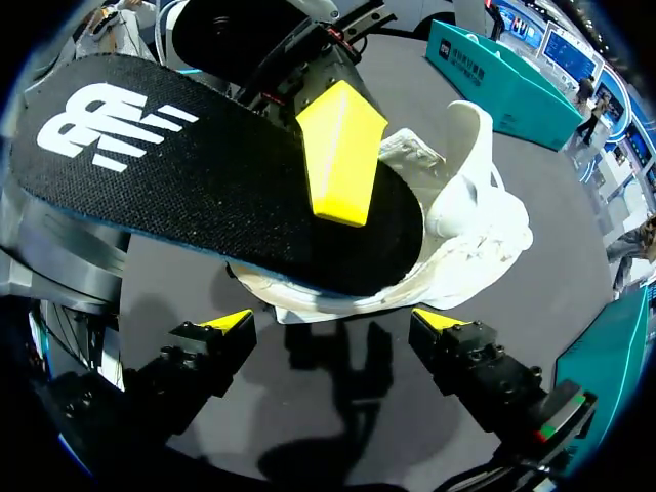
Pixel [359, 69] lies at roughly 37.6 centimetres from the camera.
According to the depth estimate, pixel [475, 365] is 4.9 centimetres from the camera.
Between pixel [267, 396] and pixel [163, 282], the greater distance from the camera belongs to pixel [163, 282].
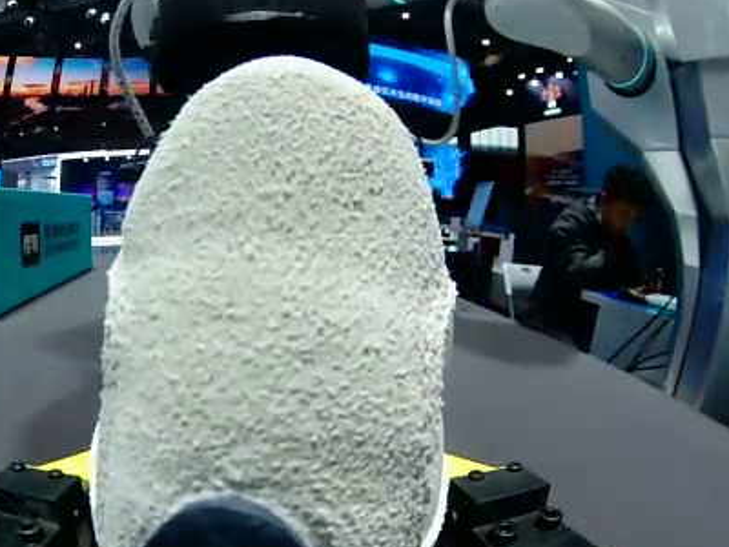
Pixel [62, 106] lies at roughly 383.4 centimetres from the camera.
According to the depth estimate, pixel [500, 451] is 17.8 centimetres from the camera.
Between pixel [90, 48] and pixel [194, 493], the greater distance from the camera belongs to pixel [90, 48].
